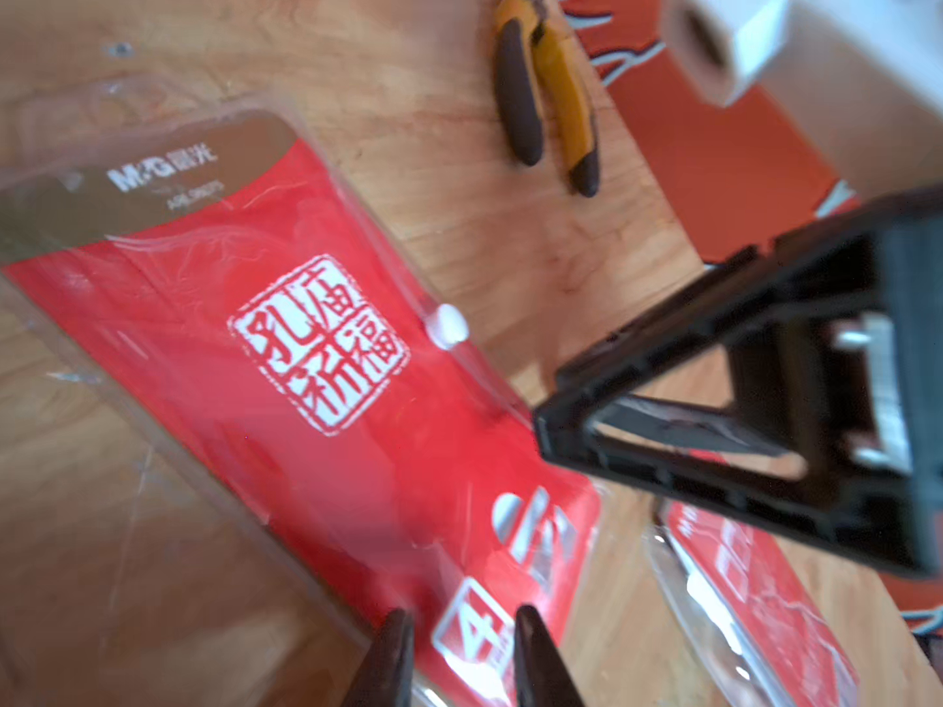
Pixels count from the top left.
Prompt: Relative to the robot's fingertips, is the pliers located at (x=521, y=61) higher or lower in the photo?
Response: higher

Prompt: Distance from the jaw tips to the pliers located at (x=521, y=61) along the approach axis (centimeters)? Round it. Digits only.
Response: 20

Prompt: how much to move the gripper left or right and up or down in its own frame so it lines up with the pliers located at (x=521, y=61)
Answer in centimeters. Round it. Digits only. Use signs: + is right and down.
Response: +3, -12

